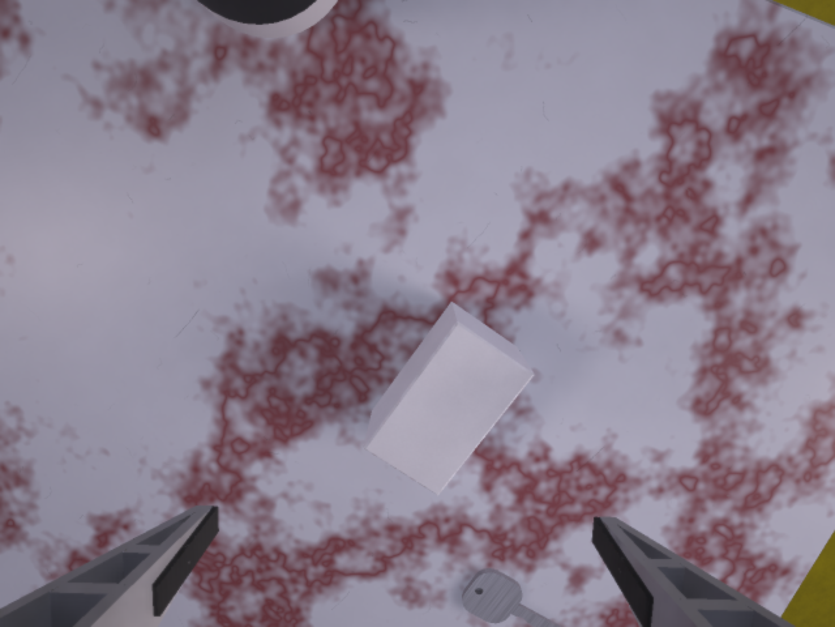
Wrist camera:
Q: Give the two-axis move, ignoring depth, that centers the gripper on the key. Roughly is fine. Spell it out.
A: right by forty-three millimetres and down by one hundred three millimetres
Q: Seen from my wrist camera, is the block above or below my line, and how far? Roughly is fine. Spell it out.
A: up by thirteen millimetres
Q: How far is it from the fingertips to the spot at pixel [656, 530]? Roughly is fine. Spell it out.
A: one hundred seventy millimetres
